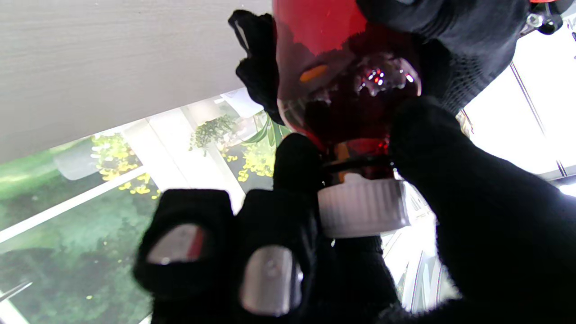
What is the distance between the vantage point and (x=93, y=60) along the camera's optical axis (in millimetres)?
236

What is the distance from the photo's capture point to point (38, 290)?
1.003 feet

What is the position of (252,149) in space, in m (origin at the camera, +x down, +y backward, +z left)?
(-0.026, -0.585, 0.100)

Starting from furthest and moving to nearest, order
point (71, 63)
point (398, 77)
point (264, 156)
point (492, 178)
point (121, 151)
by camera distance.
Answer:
point (264, 156) > point (121, 151) > point (71, 63) > point (398, 77) > point (492, 178)

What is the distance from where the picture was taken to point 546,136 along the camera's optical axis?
273.4cm

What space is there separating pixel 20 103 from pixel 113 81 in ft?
0.28

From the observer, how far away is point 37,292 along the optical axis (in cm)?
30.5

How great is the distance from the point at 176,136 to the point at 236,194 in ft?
0.56

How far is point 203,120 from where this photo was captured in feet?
1.70

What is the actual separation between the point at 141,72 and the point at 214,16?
114mm

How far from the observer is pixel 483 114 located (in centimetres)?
294.3

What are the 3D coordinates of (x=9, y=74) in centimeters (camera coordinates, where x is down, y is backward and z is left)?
(-7.0, -19.5, 23.2)

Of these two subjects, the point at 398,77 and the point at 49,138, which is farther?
the point at 49,138

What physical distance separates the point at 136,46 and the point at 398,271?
0.92 meters

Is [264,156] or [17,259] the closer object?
[17,259]

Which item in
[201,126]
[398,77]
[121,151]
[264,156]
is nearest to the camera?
[398,77]

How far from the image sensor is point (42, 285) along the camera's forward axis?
1.017 feet

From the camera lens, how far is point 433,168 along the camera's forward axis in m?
0.07

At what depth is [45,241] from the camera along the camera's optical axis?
32.3 centimetres

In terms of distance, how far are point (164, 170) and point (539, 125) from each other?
3.82 m

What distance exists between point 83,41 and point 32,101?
96 millimetres

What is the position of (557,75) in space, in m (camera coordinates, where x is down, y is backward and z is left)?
(-0.895, -2.541, -2.789)

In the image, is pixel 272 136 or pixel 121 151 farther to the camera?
pixel 272 136
